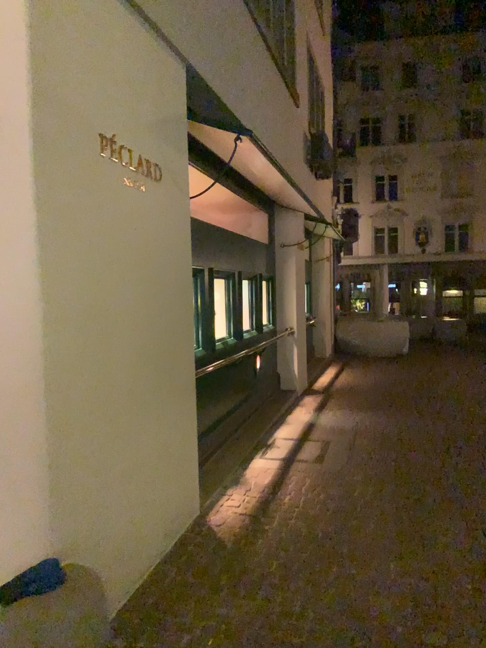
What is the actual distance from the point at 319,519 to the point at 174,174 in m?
2.47

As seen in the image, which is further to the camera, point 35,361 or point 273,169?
point 273,169

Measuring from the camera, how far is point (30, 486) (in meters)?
2.13

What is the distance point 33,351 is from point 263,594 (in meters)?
1.71

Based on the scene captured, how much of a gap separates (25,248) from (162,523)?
1835 mm

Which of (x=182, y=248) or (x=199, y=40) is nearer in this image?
(x=182, y=248)

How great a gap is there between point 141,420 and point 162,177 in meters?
1.43

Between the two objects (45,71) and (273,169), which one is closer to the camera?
(45,71)

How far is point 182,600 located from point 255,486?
1.56m

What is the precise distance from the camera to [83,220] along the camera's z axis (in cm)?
236

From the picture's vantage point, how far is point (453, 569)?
10.1 ft

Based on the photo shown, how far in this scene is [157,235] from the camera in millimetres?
3156

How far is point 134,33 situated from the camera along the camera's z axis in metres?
2.83

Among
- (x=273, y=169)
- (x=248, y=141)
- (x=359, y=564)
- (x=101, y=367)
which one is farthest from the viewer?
(x=273, y=169)

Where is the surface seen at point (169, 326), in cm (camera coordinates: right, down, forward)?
(-45, 6, 335)

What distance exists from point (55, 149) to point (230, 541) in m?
2.44

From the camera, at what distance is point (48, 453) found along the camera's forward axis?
2.09m

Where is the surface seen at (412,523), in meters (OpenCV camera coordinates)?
(1.15, 1.39, 3.65)

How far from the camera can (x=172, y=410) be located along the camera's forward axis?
10.9 feet

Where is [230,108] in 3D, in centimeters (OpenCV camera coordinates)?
(-9, -167, 435)

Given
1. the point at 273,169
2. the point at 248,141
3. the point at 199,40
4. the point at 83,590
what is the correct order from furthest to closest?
1. the point at 273,169
2. the point at 248,141
3. the point at 199,40
4. the point at 83,590

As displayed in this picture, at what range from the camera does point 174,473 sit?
11.1 ft

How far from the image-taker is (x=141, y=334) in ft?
9.58
